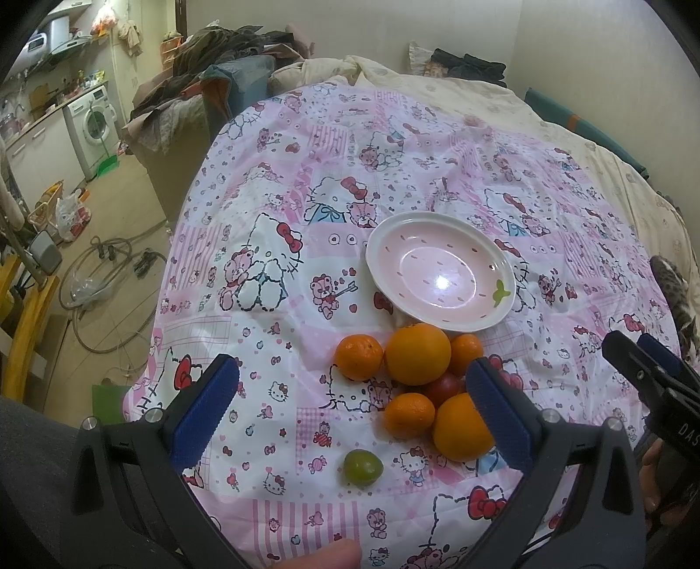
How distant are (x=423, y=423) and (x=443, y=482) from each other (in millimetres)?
59

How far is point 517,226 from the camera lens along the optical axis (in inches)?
16.01

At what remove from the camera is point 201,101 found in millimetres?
512

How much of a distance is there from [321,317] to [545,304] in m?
0.319

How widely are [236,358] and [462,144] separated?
627 mm

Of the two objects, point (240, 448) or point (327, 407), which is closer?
point (240, 448)

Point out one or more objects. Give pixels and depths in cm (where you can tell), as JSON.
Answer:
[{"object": "washing machine", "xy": [94, 124]}, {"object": "plate", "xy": [380, 280], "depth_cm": 29.1}, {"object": "green fruit", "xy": [362, 467], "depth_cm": 16.8}, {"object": "red fruit", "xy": [444, 387], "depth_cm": 22.4}]

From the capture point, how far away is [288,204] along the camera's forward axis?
361mm

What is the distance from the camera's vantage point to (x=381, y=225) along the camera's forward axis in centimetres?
34.7

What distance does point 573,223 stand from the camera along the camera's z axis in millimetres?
409

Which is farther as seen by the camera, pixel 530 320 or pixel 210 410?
pixel 530 320

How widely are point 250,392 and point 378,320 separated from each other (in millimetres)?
147

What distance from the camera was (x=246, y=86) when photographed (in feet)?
1.342

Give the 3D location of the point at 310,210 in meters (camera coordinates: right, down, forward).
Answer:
(-0.058, -0.099, 0.369)

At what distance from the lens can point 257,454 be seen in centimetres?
17.5

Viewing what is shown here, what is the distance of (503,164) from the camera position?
0.497 m

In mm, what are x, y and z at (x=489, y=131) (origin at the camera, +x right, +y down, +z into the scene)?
(359, -388, 559)

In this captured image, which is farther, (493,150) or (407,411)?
(493,150)
